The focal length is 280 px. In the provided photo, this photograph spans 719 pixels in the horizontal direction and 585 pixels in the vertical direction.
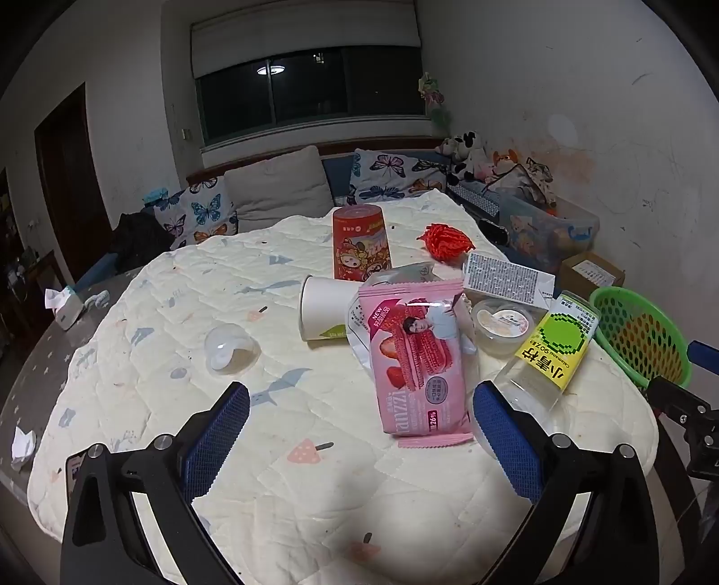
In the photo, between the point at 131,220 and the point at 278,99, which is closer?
the point at 131,220

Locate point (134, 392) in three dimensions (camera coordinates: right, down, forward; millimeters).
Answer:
(-280, 108, 249)

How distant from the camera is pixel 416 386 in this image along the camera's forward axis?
7.39 inches

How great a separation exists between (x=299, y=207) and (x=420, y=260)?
4.118 ft

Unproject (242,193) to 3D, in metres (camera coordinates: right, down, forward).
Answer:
(-0.689, -0.670, 1.451)

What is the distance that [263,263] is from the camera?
477 mm

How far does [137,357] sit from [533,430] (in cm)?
44.3

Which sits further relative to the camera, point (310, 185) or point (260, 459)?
point (310, 185)

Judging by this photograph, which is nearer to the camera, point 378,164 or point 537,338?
point 537,338

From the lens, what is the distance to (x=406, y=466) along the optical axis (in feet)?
0.597

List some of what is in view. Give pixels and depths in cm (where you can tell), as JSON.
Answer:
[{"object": "red can", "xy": [360, 243], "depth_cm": 29.1}, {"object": "red mesh ball", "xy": [447, 243]}, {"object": "tissue pack", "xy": [61, 304]}, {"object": "white carton", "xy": [506, 277], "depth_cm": 26.4}, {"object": "green basket", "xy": [638, 335]}, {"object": "white paper cup", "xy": [321, 315], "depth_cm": 26.7}]

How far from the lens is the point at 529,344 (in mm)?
191

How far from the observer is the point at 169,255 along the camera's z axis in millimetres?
595

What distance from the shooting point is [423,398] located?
18.6 centimetres

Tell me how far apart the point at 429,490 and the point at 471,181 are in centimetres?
166.1

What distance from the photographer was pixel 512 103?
104.0cm

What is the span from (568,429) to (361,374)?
207 millimetres

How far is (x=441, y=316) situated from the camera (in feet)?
0.596
